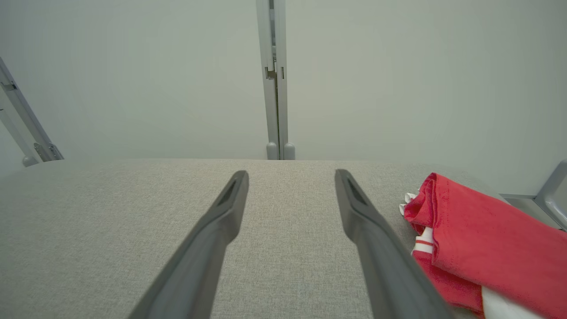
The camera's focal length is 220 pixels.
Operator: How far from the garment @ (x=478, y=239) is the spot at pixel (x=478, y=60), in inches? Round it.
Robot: I get 24 inches.
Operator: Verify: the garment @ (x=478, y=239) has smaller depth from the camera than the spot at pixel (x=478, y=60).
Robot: Yes
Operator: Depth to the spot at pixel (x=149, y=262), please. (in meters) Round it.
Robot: Around 0.26 meters.
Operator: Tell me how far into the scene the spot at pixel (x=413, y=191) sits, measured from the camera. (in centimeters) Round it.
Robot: I'd say 36 centimeters.
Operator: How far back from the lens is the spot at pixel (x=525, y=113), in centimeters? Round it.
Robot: I'd say 62 centimeters.
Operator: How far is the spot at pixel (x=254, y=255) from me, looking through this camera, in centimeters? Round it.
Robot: Looks like 26 centimeters.
